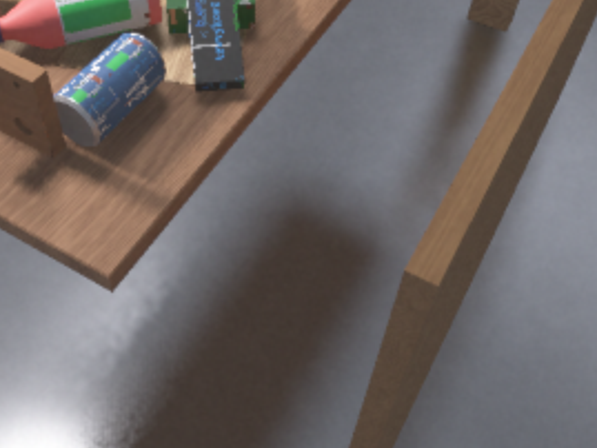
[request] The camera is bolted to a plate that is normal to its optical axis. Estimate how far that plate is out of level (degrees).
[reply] 36°.
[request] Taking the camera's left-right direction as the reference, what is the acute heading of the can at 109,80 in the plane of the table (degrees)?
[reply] 60°.
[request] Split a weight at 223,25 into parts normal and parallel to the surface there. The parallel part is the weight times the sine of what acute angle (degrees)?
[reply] 20°.
